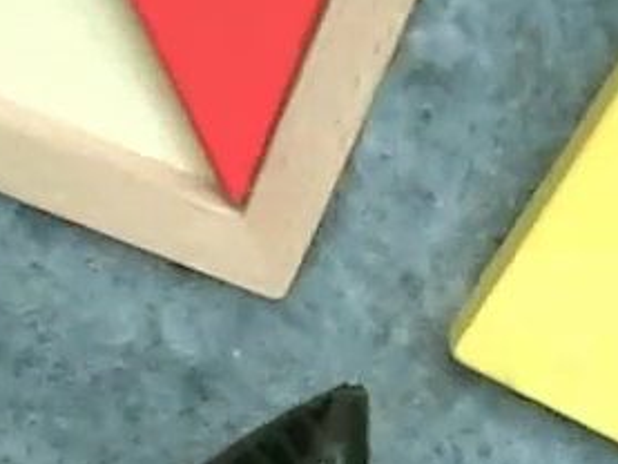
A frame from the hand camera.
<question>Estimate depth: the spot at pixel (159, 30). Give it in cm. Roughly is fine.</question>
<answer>Approximately 13 cm</answer>
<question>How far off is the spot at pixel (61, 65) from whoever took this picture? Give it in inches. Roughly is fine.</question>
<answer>Approximately 5 in</answer>
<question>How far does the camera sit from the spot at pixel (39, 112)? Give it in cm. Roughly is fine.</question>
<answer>Approximately 14 cm</answer>
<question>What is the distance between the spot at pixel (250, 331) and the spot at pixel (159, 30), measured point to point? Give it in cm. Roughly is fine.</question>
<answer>Approximately 5 cm</answer>
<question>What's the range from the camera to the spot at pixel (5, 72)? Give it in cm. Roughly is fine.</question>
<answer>Approximately 14 cm</answer>
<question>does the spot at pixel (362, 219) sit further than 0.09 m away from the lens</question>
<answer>Yep</answer>
